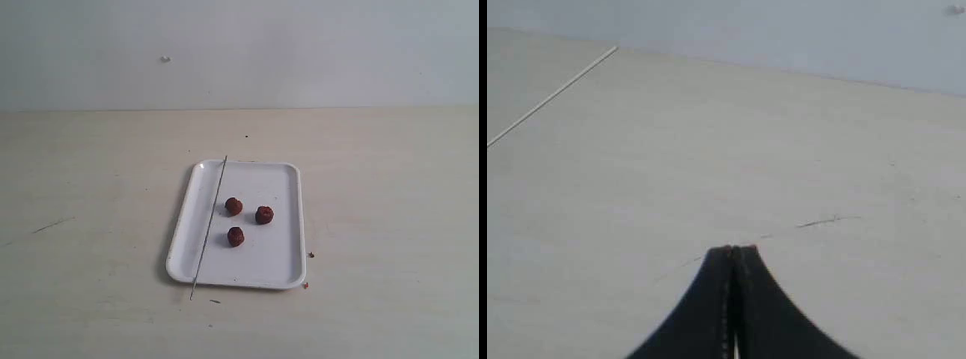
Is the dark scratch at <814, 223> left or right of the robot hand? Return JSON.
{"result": "right"}
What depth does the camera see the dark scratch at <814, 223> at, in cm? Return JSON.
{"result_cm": 38.3}
